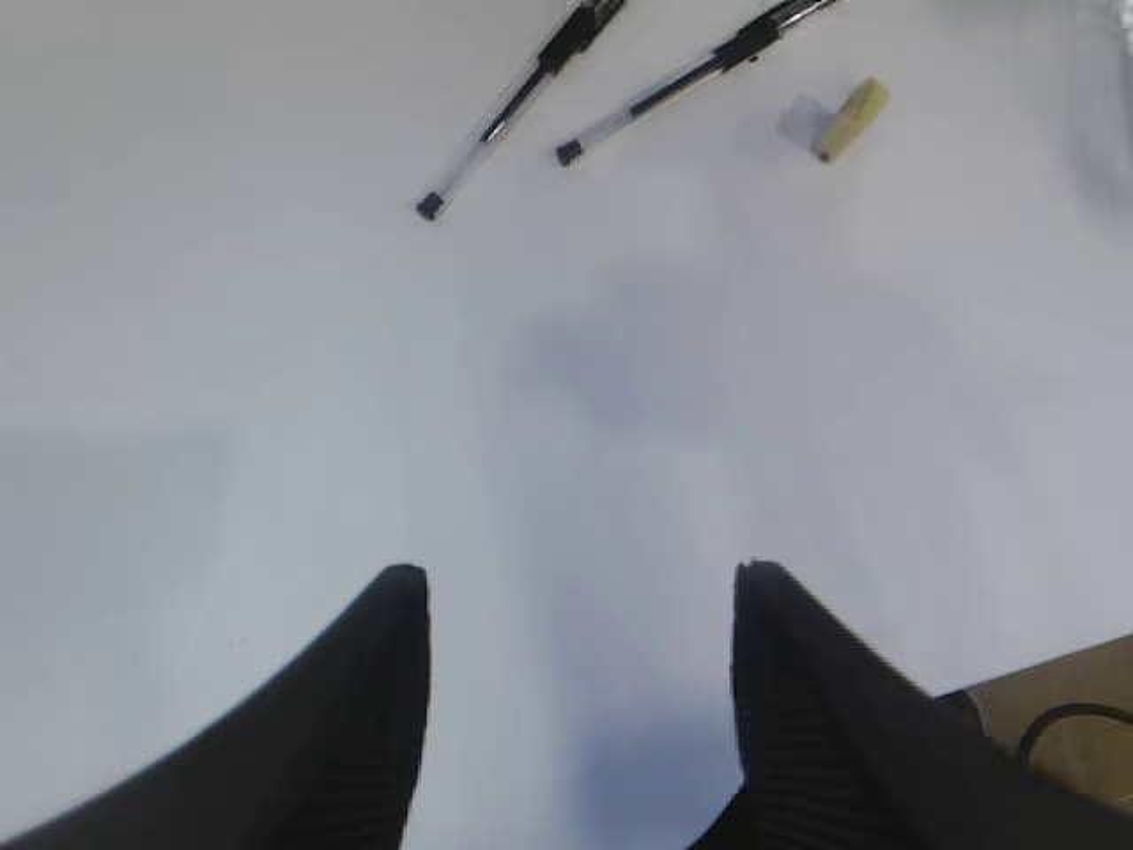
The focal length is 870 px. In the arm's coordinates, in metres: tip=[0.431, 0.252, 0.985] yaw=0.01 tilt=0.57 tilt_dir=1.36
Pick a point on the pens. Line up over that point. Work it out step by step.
Pens: at (516, 105)
Where the gripper would land: (494, 585)
Gap right in the image ≈ 0.004 m
Gap up in the image ≈ 0.195 m
Image right, in the arm's axes = (cos(yaw), sin(yaw)) = (cos(0.01), sin(0.01)) = (1.000, 0.010)
Image up, in the arm's axes = (-sin(yaw), cos(yaw)) = (-0.010, 1.000)
Move = gap right * image right + gap up * image up = 0.004 * (1.000, 0.010) + 0.195 * (-0.010, 1.000) = (0.002, 0.195) m
Target = tip + move = (0.431, 0.252) + (0.002, 0.195) = (0.433, 0.447) m
Distance to move = sqrt(0.002^2 + 0.195^2) = 0.195 m
Lined up before moving (within 0.02 m)? 0.195 >= 0.02, so no
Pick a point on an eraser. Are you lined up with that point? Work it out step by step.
Eraser: at (850, 121)
Where the gripper would land: (494, 585)
Gap right in the image ≈ 0.137 m
Gap up in the image ≈ 0.184 m
Image right, in the arm's axes = (cos(yaw), sin(yaw)) = (cos(0.01), sin(0.01)) = (1.000, 0.010)
Image up, in the arm's axes = (-sin(yaw), cos(yaw)) = (-0.010, 1.000)
Move = gap right * image right + gap up * image up = 0.137 * (1.000, 0.010) + 0.184 * (-0.010, 1.000) = (0.135, 0.185) m
Target = tip + move = (0.431, 0.252) + (0.135, 0.185) = (0.566, 0.437) m
Distance to move = sqrt(0.135^2 + 0.185^2) = 0.229 m
Lined up (within 0.02 m)? 0.229 >= 0.02, so no
